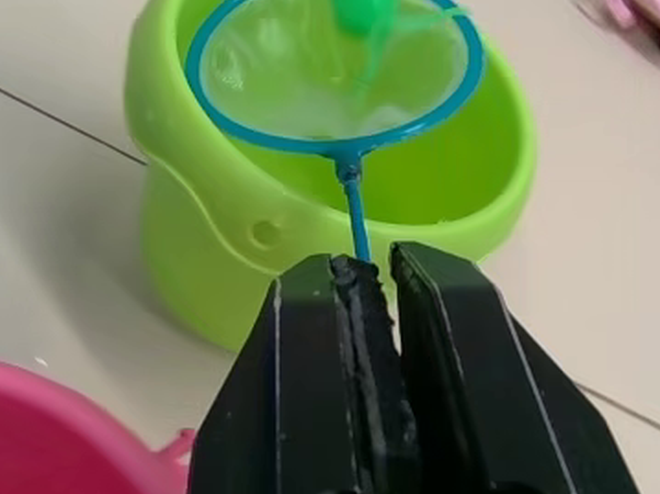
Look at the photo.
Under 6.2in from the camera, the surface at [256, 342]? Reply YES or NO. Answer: YES
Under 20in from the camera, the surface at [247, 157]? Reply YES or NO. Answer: YES
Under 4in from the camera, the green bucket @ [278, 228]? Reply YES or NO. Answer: NO
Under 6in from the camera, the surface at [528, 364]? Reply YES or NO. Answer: YES
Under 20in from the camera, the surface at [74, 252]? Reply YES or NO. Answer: YES
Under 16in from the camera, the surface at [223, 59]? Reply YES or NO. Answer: YES
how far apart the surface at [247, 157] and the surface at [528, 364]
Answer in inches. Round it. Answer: ~5in
